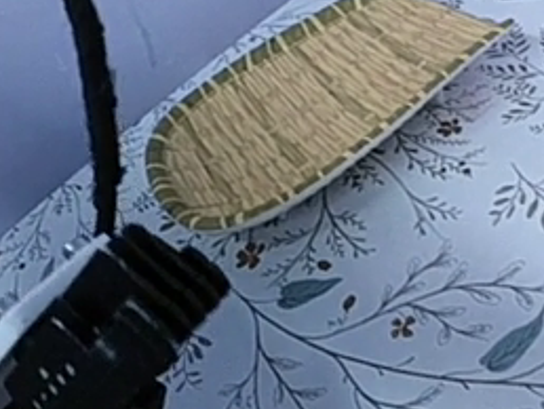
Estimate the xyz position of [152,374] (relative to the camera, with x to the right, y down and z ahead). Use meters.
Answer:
(-0.022, 0.031, 0.129)

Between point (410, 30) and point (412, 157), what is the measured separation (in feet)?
0.310

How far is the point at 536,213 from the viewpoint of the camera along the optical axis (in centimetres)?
30.5

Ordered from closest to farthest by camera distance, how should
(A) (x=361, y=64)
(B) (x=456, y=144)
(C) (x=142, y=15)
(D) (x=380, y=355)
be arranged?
(D) (x=380, y=355) < (B) (x=456, y=144) < (A) (x=361, y=64) < (C) (x=142, y=15)

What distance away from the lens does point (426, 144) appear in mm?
375

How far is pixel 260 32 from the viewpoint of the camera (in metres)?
0.577

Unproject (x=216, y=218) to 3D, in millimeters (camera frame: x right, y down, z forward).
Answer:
(-27, 7, 353)

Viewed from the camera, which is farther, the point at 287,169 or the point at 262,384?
the point at 287,169

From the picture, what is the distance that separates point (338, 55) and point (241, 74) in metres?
0.066

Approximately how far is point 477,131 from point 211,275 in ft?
0.844

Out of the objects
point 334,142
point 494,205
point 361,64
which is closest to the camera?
point 494,205

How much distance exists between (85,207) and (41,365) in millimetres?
388

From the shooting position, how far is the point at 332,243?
1.167ft

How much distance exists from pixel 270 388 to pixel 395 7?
0.260 meters

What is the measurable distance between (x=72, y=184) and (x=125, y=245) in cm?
43.5

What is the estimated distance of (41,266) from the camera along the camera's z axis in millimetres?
479

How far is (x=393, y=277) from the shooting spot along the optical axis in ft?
1.053

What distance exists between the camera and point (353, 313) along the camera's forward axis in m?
0.316

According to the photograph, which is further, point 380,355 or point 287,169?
point 287,169

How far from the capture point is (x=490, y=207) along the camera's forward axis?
32.2 cm

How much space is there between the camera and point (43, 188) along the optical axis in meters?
0.625

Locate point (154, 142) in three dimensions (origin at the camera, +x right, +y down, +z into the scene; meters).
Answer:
(-0.074, -0.039, 0.449)

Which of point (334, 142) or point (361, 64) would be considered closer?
point (334, 142)
